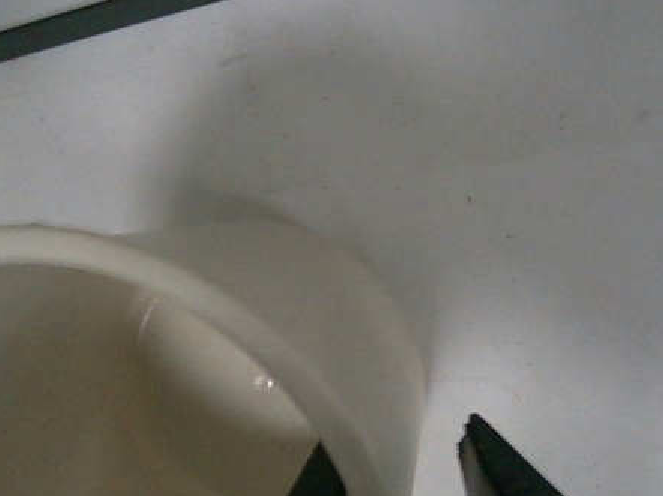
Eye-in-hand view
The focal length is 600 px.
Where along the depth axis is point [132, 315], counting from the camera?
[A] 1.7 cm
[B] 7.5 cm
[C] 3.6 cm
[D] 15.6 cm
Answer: D
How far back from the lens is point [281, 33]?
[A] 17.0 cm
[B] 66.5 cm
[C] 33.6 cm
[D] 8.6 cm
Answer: A
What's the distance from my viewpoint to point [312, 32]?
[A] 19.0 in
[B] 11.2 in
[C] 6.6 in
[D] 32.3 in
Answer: C
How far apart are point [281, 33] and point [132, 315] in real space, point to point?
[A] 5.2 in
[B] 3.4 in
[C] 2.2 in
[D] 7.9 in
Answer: B
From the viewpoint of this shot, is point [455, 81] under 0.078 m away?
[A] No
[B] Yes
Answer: A
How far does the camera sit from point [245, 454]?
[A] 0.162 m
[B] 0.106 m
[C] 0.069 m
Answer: A
